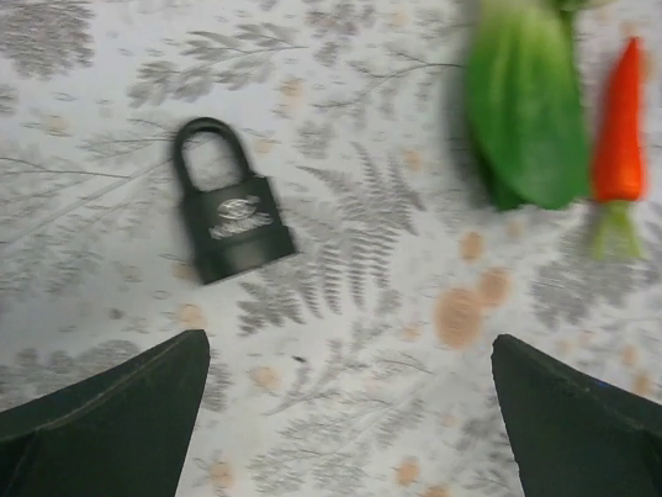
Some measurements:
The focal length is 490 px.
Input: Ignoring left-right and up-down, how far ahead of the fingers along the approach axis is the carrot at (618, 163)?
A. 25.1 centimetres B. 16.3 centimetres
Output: A
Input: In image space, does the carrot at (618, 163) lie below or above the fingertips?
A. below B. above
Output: B
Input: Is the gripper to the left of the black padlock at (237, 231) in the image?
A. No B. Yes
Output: A
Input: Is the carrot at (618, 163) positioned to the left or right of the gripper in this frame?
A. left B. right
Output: B
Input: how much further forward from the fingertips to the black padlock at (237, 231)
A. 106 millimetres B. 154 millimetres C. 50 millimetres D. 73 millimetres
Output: A
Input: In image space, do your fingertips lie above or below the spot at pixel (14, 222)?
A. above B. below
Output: B
